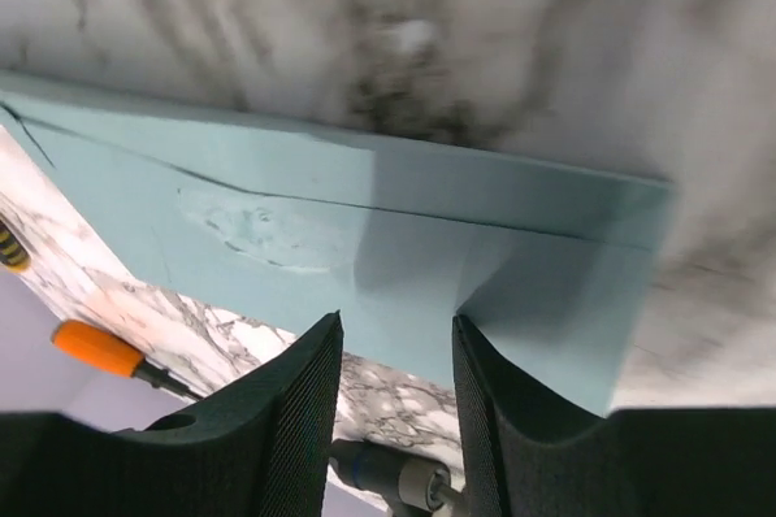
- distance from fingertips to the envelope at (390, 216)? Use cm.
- 3.8 cm
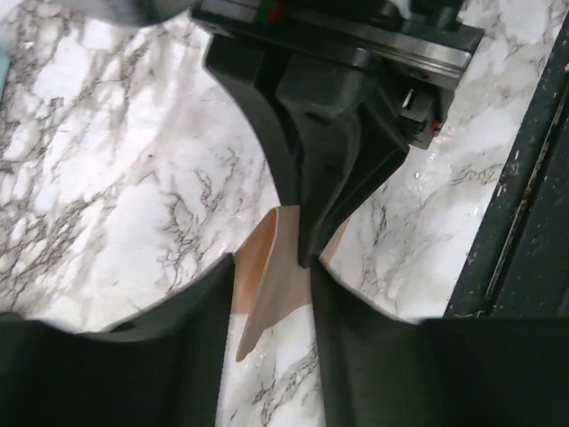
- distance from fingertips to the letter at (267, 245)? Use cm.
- 0.9 cm
